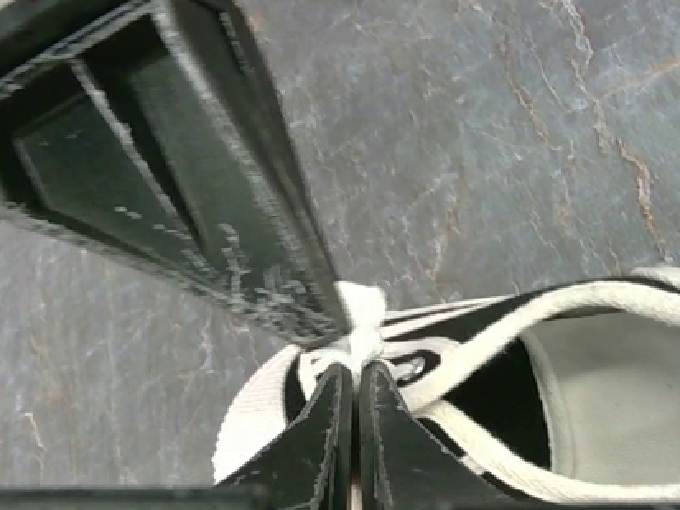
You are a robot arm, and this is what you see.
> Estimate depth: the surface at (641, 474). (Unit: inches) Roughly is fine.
Somewhere near 7 inches.
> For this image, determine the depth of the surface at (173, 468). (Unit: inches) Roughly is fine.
About 14 inches.
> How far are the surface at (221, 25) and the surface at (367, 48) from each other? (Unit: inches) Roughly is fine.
Just about 8 inches.
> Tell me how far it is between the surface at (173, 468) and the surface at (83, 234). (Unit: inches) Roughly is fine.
Roughly 9 inches.
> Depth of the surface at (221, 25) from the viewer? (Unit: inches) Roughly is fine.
Maybe 6 inches.
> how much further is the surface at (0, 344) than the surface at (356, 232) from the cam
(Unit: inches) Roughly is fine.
Approximately 8 inches.
